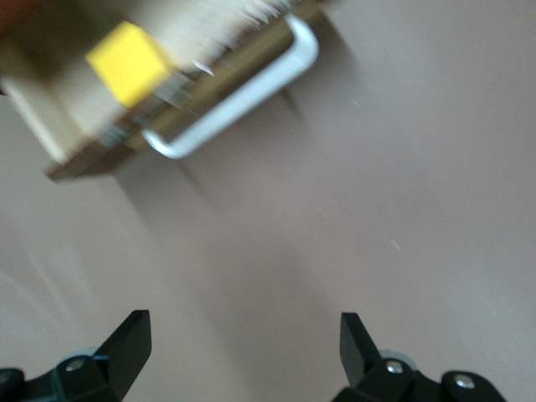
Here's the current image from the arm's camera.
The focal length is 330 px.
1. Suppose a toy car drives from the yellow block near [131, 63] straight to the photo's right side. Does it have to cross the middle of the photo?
yes
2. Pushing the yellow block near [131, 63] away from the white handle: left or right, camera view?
left
